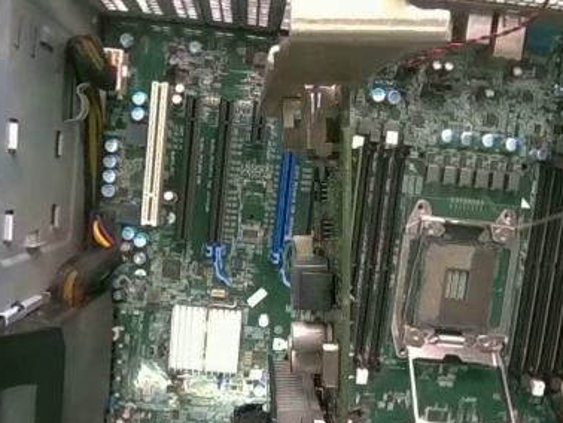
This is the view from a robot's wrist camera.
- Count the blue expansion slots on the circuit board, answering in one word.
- One
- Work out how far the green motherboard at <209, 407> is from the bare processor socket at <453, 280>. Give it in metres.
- It's about 0.178 m.
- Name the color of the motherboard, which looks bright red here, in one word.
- Green
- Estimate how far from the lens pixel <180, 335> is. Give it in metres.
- About 0.364 m from the camera.
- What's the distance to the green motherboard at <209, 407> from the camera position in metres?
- I'd estimate 0.373 m.
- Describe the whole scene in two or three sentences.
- The inside of an open desktop computer or workstation is shown, with a green motherboard filling most of the view. Expansion slots and a silver heatsink are on the left, while an exposed processor socket sits between banks of memory slots on the right. Cables and a grey metal case panel run along the left edge.
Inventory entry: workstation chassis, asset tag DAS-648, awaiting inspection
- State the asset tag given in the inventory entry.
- DAS-648
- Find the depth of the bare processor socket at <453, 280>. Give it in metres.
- I'd say 0.379 m.
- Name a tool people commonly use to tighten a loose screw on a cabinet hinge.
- A screwdriver
